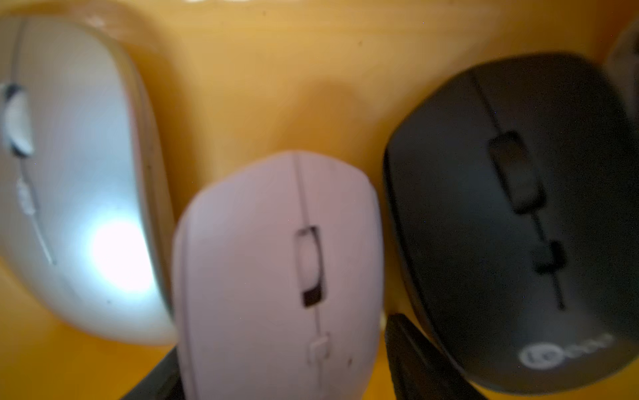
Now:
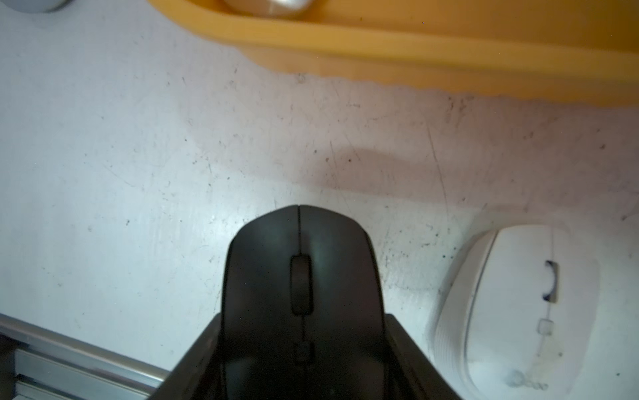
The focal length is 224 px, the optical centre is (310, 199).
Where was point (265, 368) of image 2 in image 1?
moved
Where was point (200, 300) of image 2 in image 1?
out of view
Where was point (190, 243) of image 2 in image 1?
out of view
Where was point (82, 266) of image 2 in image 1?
out of view
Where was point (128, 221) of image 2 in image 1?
out of view
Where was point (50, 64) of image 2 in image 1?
out of view
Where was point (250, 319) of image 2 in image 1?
moved
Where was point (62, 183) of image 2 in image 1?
out of view
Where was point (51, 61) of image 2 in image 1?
out of view
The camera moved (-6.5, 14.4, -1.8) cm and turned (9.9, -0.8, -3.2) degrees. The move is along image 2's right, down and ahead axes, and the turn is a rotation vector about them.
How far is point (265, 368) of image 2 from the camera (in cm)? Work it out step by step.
Match in image 1: it moved, so can't triangulate
Estimated depth ≈ 6.7 cm
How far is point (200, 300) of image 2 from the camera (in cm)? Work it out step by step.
Match in image 1: out of view, so can't triangulate
Estimated depth ≈ 15.8 cm
